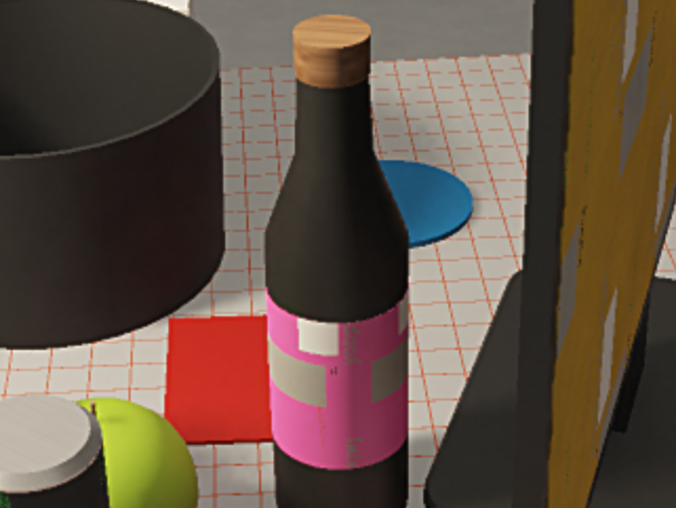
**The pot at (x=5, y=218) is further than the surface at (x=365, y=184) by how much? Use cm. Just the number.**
15.6

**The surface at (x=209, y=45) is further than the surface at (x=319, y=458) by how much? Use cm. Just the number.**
19.2

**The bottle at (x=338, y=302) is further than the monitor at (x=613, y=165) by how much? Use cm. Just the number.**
16.3

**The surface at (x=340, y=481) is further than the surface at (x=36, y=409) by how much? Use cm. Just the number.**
12.1

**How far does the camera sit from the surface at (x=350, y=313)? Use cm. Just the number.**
69.5

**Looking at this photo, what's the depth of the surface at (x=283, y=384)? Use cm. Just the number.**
72.7

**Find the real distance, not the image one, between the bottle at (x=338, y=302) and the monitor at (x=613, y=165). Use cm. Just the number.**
18.9

